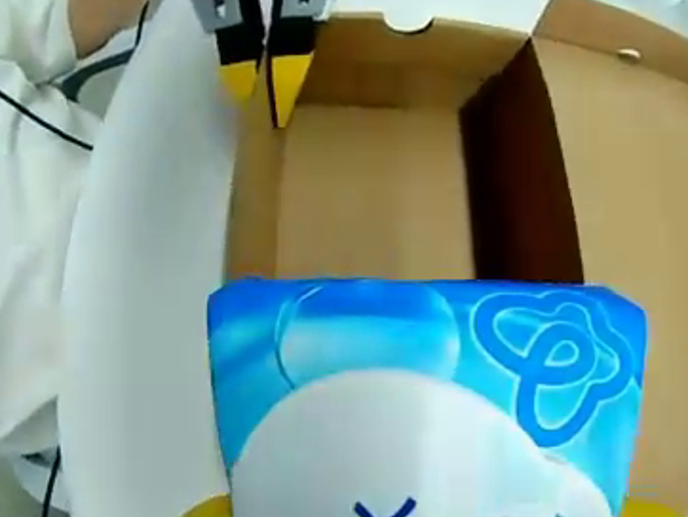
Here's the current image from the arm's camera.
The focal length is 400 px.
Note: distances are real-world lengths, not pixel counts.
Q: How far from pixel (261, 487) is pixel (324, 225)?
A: 8.2 inches
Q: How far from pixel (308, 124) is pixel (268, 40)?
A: 3.6 inches
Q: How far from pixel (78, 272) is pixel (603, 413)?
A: 12.5 inches
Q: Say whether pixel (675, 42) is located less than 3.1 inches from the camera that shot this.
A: no
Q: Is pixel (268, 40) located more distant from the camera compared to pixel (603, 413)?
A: yes
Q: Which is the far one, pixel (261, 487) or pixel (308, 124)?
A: pixel (308, 124)
